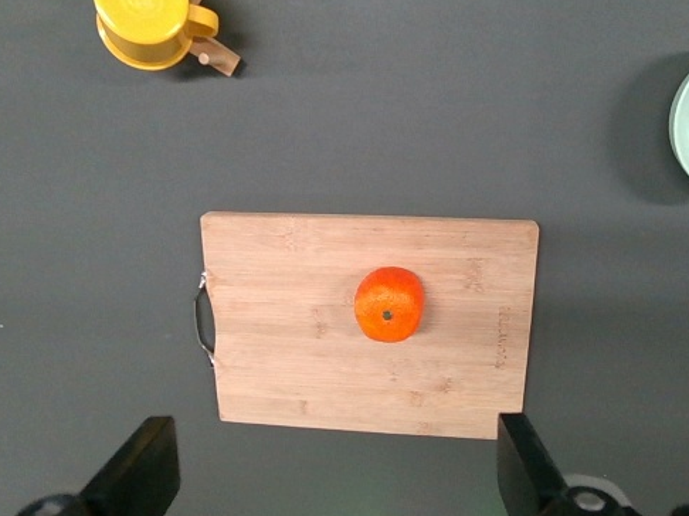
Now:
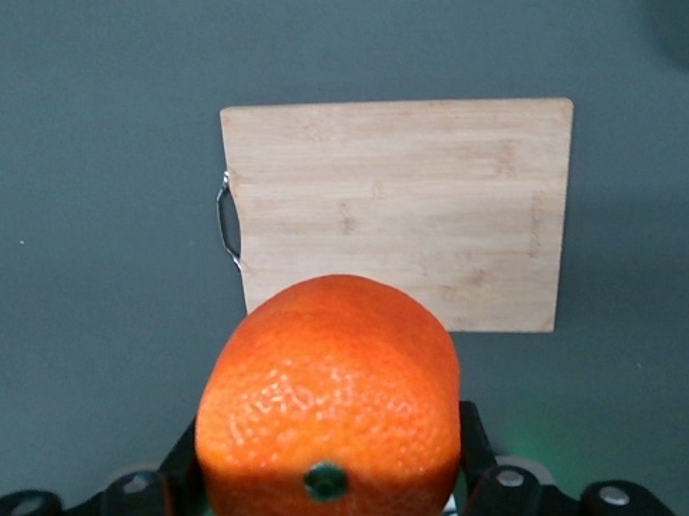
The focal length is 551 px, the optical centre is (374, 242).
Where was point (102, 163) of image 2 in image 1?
[84, 257]
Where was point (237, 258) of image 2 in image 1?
[211, 354]
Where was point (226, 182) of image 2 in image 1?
[203, 282]
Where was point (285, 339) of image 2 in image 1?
out of view
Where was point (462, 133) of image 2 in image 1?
[432, 250]
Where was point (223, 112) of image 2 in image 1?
[203, 218]
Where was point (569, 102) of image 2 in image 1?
[535, 226]
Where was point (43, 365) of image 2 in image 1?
[11, 446]
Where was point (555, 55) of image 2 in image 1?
[522, 182]
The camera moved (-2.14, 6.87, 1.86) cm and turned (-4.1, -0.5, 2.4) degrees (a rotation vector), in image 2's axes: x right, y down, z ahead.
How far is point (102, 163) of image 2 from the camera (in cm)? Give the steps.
Match in image 1: (84, 257)
Lens distortion: small
Corrected for the turn = (84, 257) rotated by (4.1, 0.5, -2.4) degrees = (90, 230)
Disparity in y = 230 - 163 = 67 px
Pixels from centre = 230 - 242 = -12 px
Depth = (focal length * move down - pixels from centre * move ahead) / disparity = (551 * 6.87 - (-12) * 1.86) / 67 = (3785.37 - (-22.32)) / 67 = 3807.69 / 67 = 56.8 cm
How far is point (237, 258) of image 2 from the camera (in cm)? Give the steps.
Match in image 1: (211, 354)
Lens distortion: small
Corrected for the turn = (211, 354) rotated by (4.1, 0.5, -2.4) degrees = (222, 320)
Disparity in y = 320 - 258 = 62 px
Pixels from centre = 320 - 242 = 78 px
Depth = (focal length * move down - pixels from centre * move ahead) / disparity = (551 * 6.87 - 78 * 1.86) / 62 = (3785.37 - 145.08) / 62 = 3640.29 / 62 = 58.7 cm
